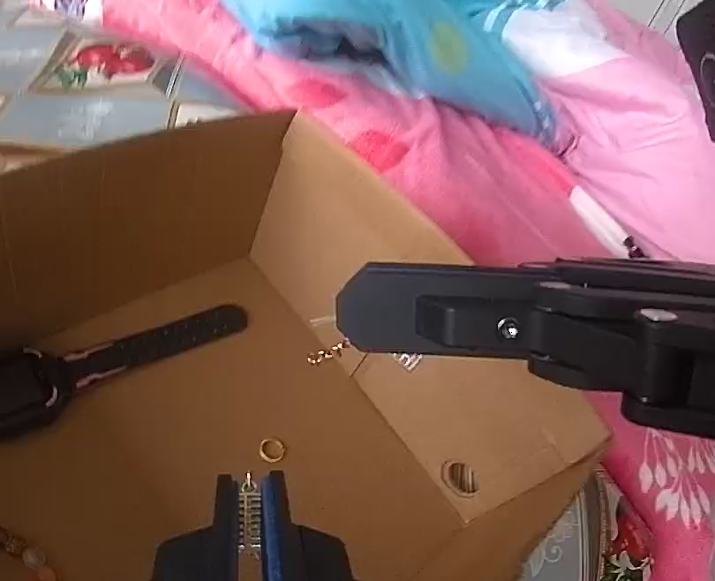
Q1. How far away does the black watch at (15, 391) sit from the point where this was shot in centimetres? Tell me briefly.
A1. The black watch at (15, 391) sits about 21.0 centimeters away.

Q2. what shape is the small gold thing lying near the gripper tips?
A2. a round ring

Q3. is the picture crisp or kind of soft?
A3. a bit soft and grainy

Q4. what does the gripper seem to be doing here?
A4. it seems to be picking up or placing a piece of jewelry in a box.

